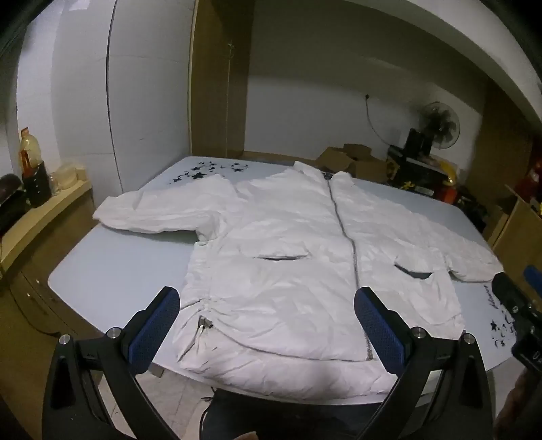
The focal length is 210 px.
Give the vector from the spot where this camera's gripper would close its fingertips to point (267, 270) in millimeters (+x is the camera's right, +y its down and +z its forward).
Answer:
(3, 41, 233)

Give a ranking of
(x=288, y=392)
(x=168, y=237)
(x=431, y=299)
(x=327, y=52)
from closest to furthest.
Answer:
(x=288, y=392)
(x=431, y=299)
(x=168, y=237)
(x=327, y=52)

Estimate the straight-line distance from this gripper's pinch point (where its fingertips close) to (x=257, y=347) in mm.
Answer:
171

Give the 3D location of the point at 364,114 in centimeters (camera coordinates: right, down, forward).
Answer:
(93.5, -107.1, 161.6)

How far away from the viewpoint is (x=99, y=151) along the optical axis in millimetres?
536

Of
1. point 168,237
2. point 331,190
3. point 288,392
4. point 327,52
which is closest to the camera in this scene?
point 288,392

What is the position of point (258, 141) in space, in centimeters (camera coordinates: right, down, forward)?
(-6.7, -88.0, 202.8)

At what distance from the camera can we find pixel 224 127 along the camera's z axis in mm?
1404

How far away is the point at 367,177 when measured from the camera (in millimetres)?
1459

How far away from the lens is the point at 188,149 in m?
1.00

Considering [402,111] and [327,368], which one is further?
[402,111]

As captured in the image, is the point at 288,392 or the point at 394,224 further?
the point at 394,224

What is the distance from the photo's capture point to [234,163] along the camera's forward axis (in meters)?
0.90

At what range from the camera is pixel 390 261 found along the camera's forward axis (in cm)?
40.5

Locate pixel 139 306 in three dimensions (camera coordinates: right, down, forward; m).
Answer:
(-0.231, 0.144, 0.315)

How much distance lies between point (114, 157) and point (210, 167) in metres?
0.41

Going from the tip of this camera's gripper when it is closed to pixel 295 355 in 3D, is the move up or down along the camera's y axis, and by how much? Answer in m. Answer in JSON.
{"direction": "down", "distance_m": 0.138}

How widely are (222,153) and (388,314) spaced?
63.00 inches

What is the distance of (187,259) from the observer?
411 millimetres

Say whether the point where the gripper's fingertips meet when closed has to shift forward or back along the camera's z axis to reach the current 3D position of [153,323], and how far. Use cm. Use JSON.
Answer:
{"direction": "back", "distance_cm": 5.0}

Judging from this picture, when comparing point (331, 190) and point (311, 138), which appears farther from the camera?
point (311, 138)

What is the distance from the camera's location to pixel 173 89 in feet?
2.37

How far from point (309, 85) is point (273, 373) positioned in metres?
2.07

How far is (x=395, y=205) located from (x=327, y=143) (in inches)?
59.12

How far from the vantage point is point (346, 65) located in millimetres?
1381

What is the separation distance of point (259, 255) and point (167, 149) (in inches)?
29.04

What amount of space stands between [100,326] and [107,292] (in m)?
0.08
